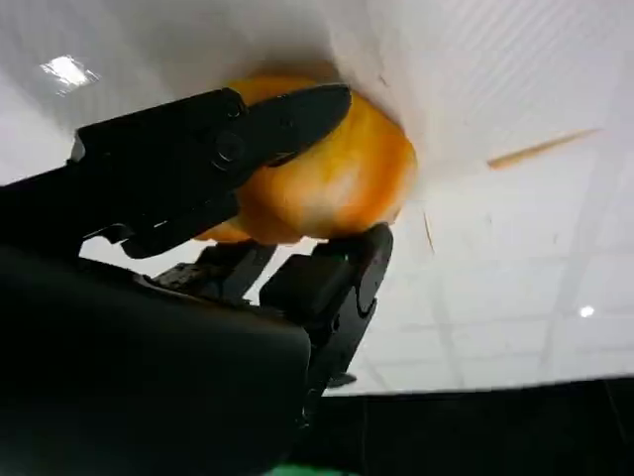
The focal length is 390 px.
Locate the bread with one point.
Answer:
(342, 182)

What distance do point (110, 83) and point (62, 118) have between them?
34mm

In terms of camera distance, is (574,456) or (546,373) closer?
(546,373)

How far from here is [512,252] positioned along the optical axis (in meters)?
0.226

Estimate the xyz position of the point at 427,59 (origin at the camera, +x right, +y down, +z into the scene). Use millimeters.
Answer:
(38, -63, 134)

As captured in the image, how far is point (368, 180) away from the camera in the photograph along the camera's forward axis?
121 mm

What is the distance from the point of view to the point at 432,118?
0.504 feet

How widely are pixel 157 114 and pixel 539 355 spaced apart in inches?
16.06

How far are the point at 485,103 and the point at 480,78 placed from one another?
1.1cm

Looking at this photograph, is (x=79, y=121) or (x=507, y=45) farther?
(x=79, y=121)

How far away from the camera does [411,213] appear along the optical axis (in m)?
0.205

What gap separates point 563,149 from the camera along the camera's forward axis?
16.1cm

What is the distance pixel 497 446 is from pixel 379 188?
68.6 cm

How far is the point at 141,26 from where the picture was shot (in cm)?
13.1

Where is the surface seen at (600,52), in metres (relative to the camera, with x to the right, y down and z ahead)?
(0.094, -0.063, 0.127)

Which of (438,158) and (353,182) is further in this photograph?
(438,158)

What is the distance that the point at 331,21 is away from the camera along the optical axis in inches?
4.93

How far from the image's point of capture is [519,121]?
0.151 metres
